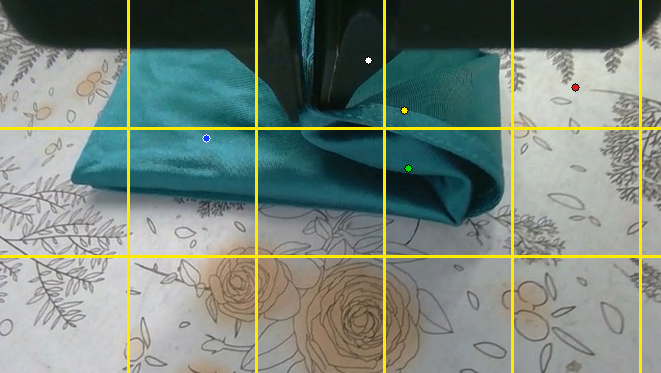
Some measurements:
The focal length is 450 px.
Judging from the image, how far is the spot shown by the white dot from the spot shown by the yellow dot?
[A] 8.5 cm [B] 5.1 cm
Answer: B
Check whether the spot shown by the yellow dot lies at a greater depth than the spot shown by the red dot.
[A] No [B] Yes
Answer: A
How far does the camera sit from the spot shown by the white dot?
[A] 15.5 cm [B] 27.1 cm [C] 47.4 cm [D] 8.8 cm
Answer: D
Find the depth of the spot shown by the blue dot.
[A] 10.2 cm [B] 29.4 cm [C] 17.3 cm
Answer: C
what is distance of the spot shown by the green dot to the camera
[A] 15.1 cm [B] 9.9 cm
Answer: A
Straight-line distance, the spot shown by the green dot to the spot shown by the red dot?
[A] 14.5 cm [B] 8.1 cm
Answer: B
